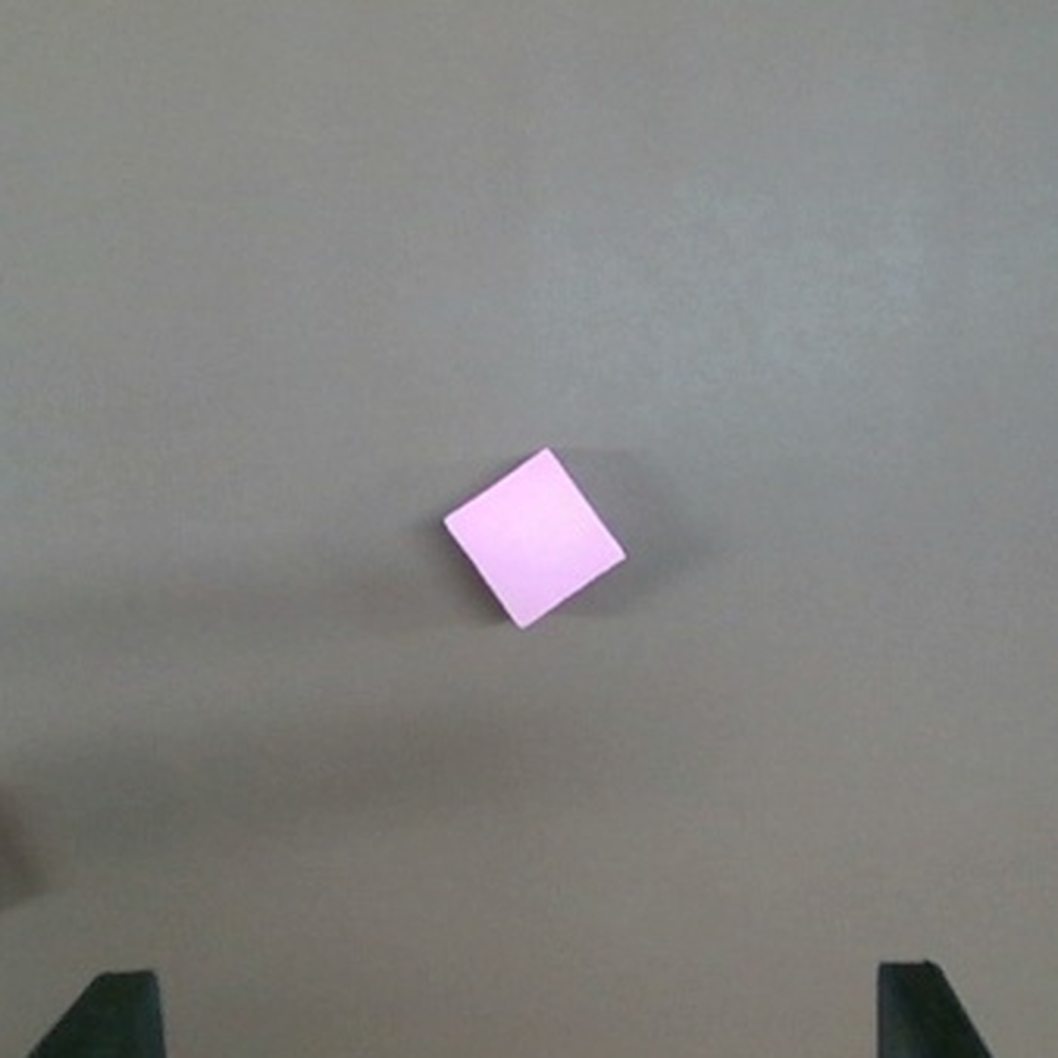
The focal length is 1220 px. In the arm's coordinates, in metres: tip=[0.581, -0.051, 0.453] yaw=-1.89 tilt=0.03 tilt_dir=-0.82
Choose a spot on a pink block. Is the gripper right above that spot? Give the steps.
Pink block: at (539, 543)
Where the gripper would land: (560, 595)
Offset right in the image ≈ -0.008 m
Offset up in the image ≈ 0.025 m
Image right, in the arm's axes = (cos(yaw), sin(yaw)) = (cos(-1.89), sin(-1.89)) = (-0.314, -0.949)
Image up, in the arm's axes = (-sin(yaw), cos(yaw)) = (0.949, -0.314)
Move = offset right × image right + offset up × image up = -0.008 × (-0.314, -0.949) + 0.025 × (0.949, -0.314) = (0.026, 0.000) m
New position = tip + move = (0.581, -0.051) + (0.026, 0.000) = (0.607, -0.051) m
Distance to move = √(0.026² + 0.000²) = 0.026 m
Lined up (within 0.02 m)? 0.026 ≥ 0.02, so no
